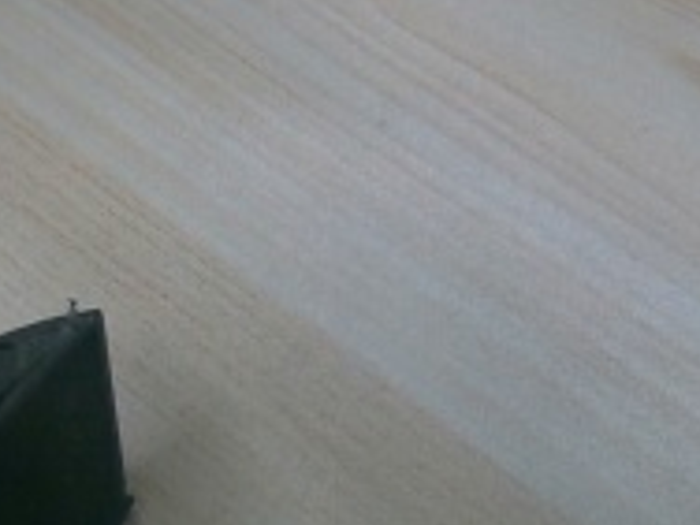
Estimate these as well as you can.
Seen from the camera, the spot at [448, 240] lies at a depth of 115 millimeters.
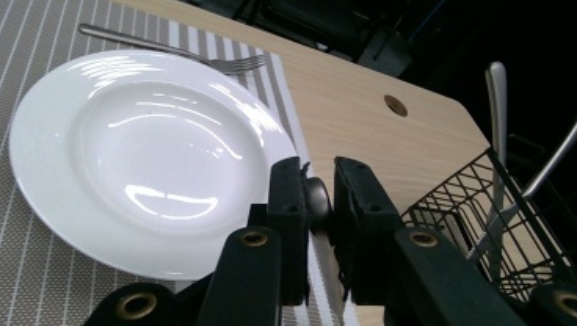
Seen from the camera, the spot at [295, 223] lies at a depth of 77 millimeters.
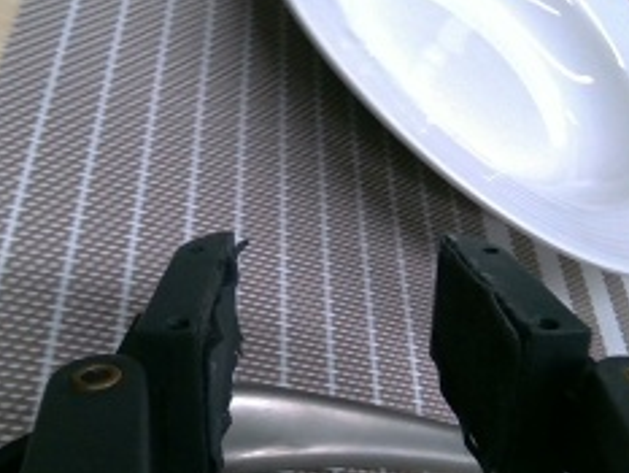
Seen from the camera, the spot at [430, 185] lies at a depth of 197 millimeters.
